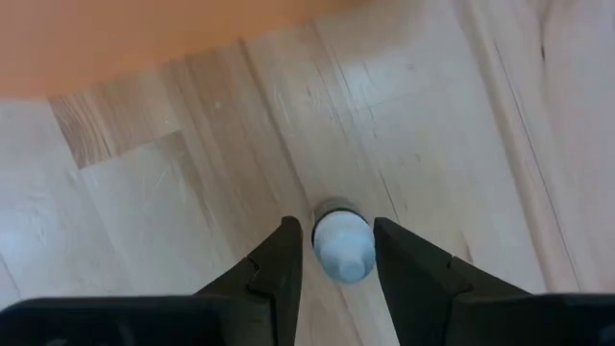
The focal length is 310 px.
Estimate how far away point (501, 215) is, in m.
0.12
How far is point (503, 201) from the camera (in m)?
0.12
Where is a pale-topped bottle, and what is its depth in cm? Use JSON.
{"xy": [341, 244], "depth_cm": 8.8}
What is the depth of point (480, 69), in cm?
11.5
